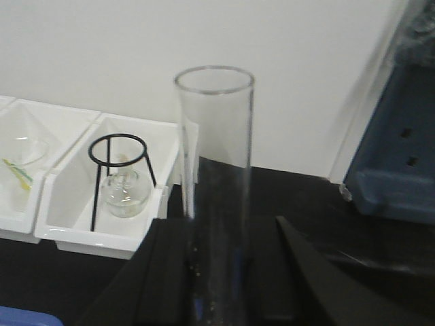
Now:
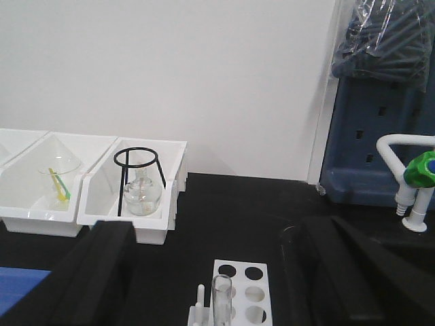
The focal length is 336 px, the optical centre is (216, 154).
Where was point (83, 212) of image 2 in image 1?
[44, 222]
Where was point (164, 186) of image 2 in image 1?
[153, 185]
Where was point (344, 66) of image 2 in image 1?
[415, 50]
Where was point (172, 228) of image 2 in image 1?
hidden
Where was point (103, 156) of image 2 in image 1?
[78, 142]
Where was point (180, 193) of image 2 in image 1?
[174, 187]
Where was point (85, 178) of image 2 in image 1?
[48, 176]
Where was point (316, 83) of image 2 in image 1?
[363, 62]
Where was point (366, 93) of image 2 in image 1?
[428, 83]
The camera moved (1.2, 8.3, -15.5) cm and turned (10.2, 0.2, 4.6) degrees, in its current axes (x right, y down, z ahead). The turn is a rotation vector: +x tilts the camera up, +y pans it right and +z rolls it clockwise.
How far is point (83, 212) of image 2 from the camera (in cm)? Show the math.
Match in image 1: (44, 222)
Lens distortion: small
Corrected for the turn = (44, 222) rotated by (-10.2, -0.2, -4.6) degrees = (41, 302)
Parallax in y = 302 - 212 = 90 px
Pixels from centre = 302 - 154 = 148 px
Depth = (focal length * move down - pixels from centre * move ahead) / parallax = (336 * 8.3 - 148 * (-15.5)) / 90 = (2788.8 - (-2294)) / 90 = 5082.8 / 90 = 56.5 cm
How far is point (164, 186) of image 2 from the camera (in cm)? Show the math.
Match in image 1: (153, 185)
Lens distortion: small
Corrected for the turn = (153, 185) rotated by (-10.2, -0.2, -4.6) degrees = (155, 252)
Parallax in y = 252 - 186 = 66 px
Pixels from centre = 252 - 154 = 98 px
Depth = (focal length * move down - pixels from centre * move ahead) / parallax = (336 * 8.3 - 98 * (-15.5)) / 66 = (2788.8 - (-1519)) / 66 = 4307.8 / 66 = 65.3 cm
